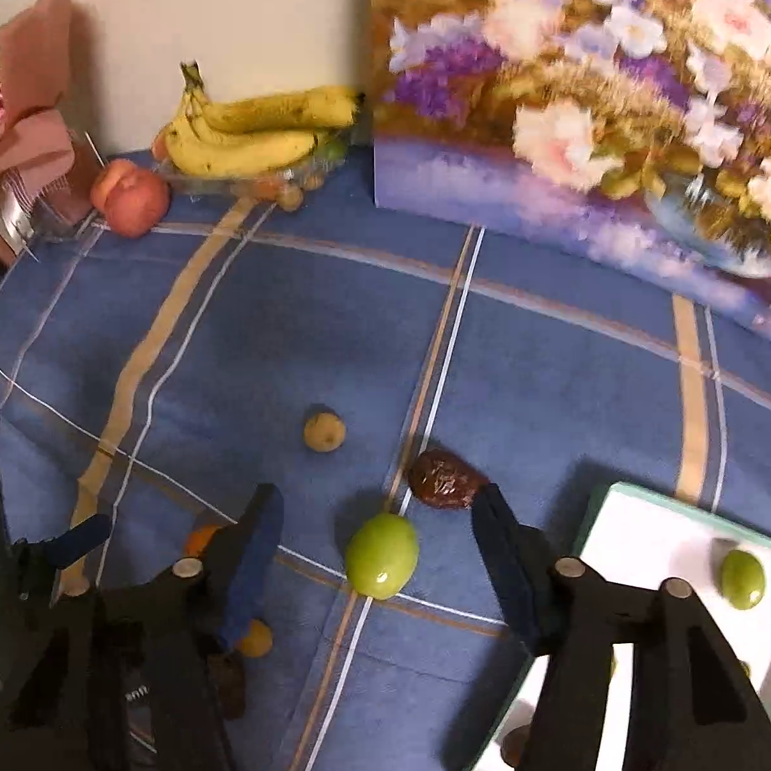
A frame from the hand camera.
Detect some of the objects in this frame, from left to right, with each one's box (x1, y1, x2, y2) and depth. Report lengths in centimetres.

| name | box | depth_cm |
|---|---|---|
| red peach | [90, 159, 137, 212] | 32.9 |
| red peach | [103, 168, 170, 238] | 31.8 |
| clear plastic fruit tray | [155, 130, 350, 210] | 32.1 |
| yellow banana | [165, 115, 317, 178] | 29.3 |
| yellow banana | [202, 86, 358, 134] | 26.2 |
| orange fruit | [237, 619, 273, 658] | 19.2 |
| green fruit | [315, 137, 348, 165] | 31.7 |
| green fruit | [345, 513, 419, 600] | 19.4 |
| dried red date | [408, 448, 488, 509] | 21.5 |

